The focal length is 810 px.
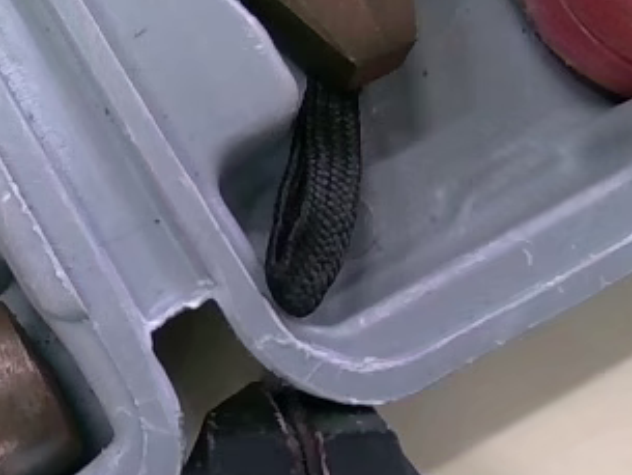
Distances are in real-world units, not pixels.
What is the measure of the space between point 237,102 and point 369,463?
0.040 meters

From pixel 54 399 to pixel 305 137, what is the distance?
4.0 cm

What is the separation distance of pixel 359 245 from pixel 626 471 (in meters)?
0.045

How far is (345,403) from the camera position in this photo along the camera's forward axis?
85mm

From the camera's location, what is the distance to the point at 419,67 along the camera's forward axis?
11.0 centimetres

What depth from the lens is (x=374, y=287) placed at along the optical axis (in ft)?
0.329

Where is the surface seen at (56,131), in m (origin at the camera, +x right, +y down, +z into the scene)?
(-0.027, -0.011, 0.085)

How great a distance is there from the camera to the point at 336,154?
0.093 metres

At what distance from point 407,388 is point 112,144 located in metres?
0.040

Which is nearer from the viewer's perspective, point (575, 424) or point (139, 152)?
point (139, 152)

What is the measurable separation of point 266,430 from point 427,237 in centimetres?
3.6

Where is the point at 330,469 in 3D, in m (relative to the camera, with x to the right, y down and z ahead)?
(0.001, 0.022, 0.075)

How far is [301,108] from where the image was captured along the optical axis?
0.312 ft

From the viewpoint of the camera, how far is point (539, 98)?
0.109 meters

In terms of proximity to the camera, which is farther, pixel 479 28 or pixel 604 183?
pixel 479 28

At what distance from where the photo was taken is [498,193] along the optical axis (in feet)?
0.339

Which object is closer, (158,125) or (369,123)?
(158,125)

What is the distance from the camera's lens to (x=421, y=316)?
85 mm

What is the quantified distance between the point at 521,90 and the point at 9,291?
0.224 ft

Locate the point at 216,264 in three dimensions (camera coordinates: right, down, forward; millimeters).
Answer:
(-10, 3, 82)

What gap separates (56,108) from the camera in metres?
0.086
